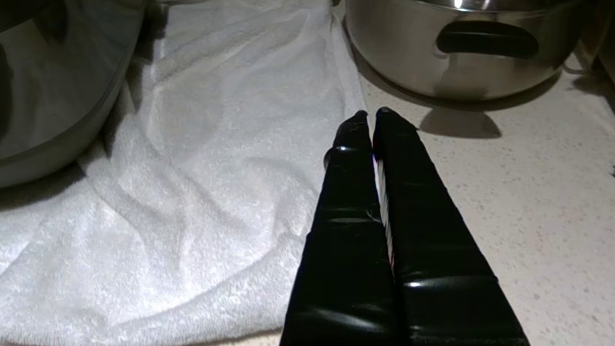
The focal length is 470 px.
Tell me the distance from the viewpoint to point <336, 87>. [m]

approx. 0.484 meters

More than 0.18 meters between the camera and point <444, 45>? (Y/N)

Y

Compute the depth of point <393, 79> in camera coordinates. [m]

approx. 0.468 meters

Is point <355, 18> or is point <111, 210> the farther one from the camera?

point <355, 18>

Is point <446, 69> located more distant from the camera compared to point <58, 275>? (Y/N)

Y

